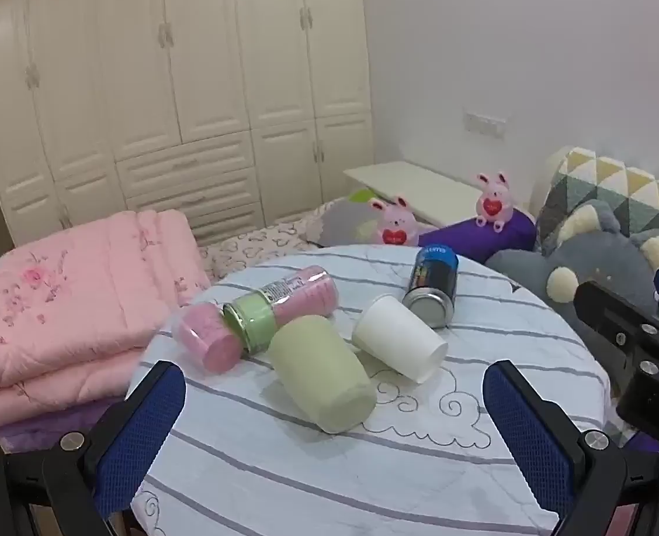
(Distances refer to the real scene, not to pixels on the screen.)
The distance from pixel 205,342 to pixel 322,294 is 15.2 centimetres.
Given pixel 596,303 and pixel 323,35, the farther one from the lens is pixel 323,35.
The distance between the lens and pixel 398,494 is 25.4 centimetres.
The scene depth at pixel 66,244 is 113.1 centimetres.
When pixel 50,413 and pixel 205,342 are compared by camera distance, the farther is pixel 50,413.
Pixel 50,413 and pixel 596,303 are 110.2 centimetres apart.
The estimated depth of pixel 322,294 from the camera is 44.1 centimetres.
